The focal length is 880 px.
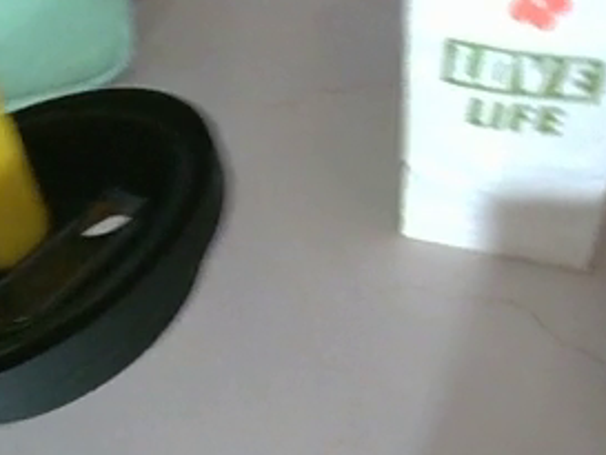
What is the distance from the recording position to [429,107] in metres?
0.444

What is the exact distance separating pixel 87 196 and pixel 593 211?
0.326m

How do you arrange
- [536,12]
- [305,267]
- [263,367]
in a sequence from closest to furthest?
[536,12] → [263,367] → [305,267]

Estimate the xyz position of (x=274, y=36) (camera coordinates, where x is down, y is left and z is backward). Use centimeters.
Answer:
(-14.0, 2.1, -66.9)

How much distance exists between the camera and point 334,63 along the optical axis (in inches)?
25.22

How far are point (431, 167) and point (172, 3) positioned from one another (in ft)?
1.070

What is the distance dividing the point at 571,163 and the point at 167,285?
1.081 feet

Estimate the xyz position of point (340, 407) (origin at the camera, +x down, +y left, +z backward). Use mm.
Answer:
(90, -19, -431)

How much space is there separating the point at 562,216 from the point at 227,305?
0.187 meters

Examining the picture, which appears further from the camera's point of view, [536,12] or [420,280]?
[420,280]

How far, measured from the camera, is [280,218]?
0.530 metres

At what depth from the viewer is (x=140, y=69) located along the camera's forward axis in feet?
2.120

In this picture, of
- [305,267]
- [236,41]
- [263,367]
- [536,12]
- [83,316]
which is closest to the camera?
[83,316]

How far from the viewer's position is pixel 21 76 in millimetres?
588

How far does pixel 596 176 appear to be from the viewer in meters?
0.437

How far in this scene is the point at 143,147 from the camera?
0.183m

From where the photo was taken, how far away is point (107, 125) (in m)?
0.190

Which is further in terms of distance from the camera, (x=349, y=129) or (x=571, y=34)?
(x=349, y=129)

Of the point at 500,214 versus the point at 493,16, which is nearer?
the point at 493,16

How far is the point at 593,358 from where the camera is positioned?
444 millimetres

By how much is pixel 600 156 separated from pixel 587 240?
0.059 meters

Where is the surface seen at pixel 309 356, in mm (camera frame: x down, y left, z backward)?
(68, -4, -455)

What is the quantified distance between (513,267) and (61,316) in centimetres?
38.4
